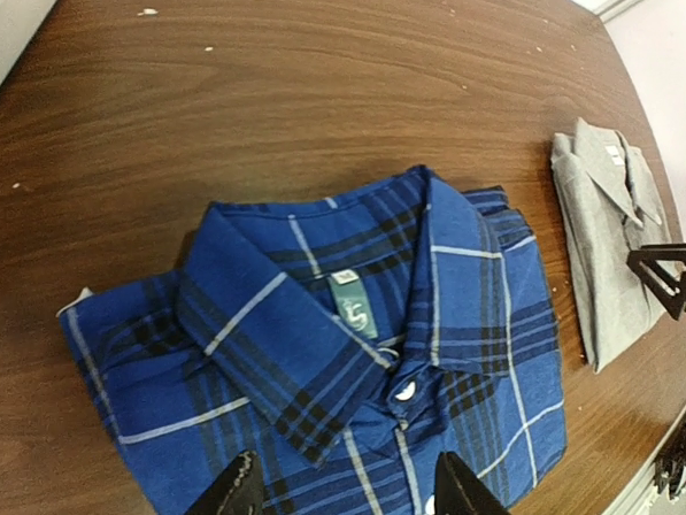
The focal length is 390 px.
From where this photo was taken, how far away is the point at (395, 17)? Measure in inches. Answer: 11.3 in.
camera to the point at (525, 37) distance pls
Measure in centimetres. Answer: 37.1 cm.
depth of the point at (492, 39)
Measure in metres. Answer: 0.339 m.
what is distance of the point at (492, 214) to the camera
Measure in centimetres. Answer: 23.7 cm.
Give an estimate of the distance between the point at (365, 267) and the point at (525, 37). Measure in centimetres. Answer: 37.9 cm.
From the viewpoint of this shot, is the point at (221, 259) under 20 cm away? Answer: Yes.
